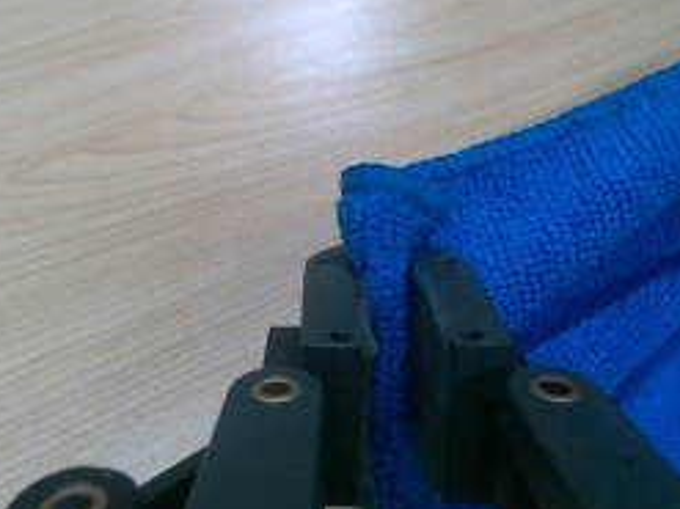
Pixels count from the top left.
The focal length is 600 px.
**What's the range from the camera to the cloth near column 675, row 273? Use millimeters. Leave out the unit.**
162

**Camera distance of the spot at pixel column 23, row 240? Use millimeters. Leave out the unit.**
161

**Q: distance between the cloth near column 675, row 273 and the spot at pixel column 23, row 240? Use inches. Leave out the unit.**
7.0

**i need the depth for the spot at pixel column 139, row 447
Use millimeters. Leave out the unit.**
133

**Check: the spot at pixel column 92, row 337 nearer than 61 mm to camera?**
no

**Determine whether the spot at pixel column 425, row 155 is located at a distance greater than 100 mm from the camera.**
yes

